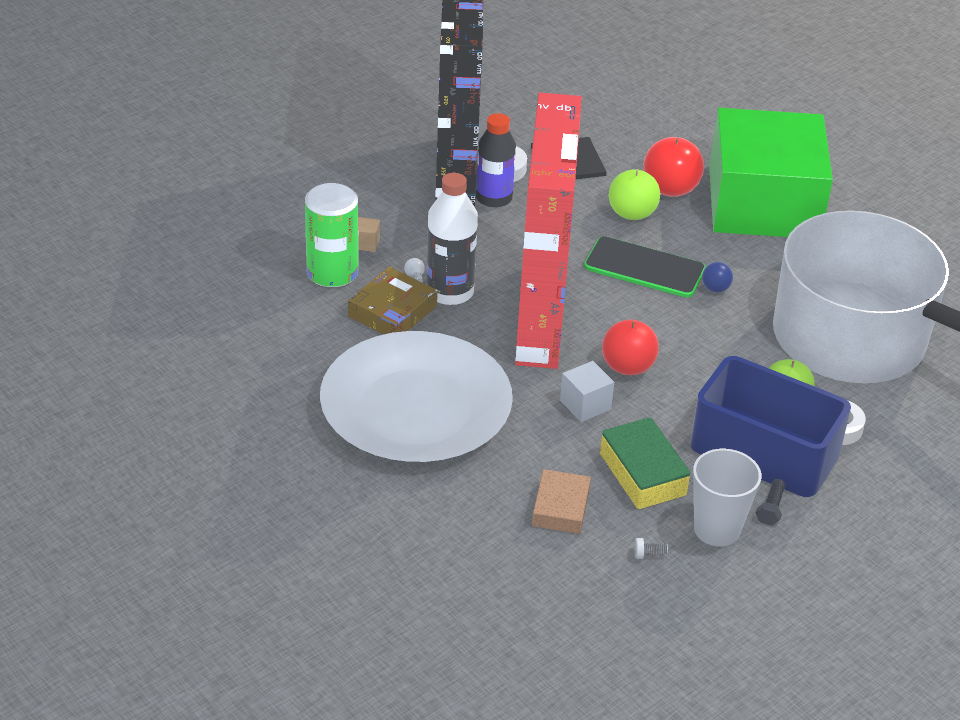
Of the bulb at (415, 269) and the spot at pixel (132, 655), is the latter farther from the camera? Answer yes or no.
no
Could you estimate how far the spot at pixel (515, 36) is from the camera?
approx. 2.86 m
Depth of the box at (548, 229) from the viewer?
approx. 2.16 m
Along the optical axis, what's the offset from the spot at pixel (746, 511) to the spot at pixel (713, 209)?
approx. 0.47 m
Q: distance between the box at (548, 229) and the spot at pixel (713, 209)?
approx. 0.44 m
Could you check if the spot at pixel (330, 75) is closer to the camera than 4 m? Answer yes or no.
yes
how far is the spot at pixel (746, 511) from the bulb at (415, 269) in real life
approx. 0.58 m
Please give distance of the spot at pixel (330, 75) from the spot at pixel (132, 655).
approx. 1.10 m
